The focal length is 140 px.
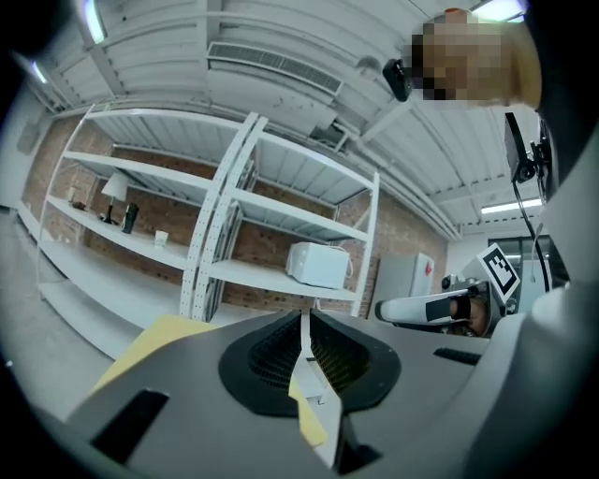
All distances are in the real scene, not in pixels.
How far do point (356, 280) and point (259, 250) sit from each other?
1.251 meters

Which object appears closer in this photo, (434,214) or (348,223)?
(348,223)

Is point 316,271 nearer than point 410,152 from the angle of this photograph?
Yes

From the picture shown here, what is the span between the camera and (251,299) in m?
1.296

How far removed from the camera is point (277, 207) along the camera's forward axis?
76.8cm

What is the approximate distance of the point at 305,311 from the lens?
4.875 feet

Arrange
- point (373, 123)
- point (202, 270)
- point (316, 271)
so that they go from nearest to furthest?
1. point (202, 270)
2. point (316, 271)
3. point (373, 123)

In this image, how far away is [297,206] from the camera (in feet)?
5.026

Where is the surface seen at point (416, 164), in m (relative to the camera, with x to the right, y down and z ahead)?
(1.680, -1.134, 1.650)

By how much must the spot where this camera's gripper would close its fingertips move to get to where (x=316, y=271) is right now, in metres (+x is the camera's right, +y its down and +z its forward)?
(0.070, 0.145, 0.741)

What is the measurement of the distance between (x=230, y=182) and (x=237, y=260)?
2.503 feet

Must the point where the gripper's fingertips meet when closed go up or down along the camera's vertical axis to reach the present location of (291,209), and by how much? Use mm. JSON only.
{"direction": "up", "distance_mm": 227}

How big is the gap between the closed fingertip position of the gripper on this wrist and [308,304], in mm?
1551

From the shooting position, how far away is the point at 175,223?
1101 mm

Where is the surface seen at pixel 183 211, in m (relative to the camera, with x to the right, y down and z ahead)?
(-1.179, -0.271, 1.132)

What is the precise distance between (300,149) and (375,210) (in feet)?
2.329

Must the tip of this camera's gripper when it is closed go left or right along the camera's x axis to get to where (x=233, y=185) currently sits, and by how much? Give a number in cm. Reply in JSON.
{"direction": "left", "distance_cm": 39.1}

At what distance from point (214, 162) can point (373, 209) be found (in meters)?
1.545

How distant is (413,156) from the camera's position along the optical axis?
1.550 metres

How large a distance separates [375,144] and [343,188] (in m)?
1.142

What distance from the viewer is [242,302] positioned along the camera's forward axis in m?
1.263

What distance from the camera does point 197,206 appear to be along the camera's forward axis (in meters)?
1.180

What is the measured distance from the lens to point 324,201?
5.184ft

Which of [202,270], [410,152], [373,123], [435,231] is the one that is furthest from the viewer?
[435,231]

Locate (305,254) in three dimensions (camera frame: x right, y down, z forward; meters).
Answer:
(0.009, 0.089, 0.857)

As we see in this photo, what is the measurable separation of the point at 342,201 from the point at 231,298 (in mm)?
1517
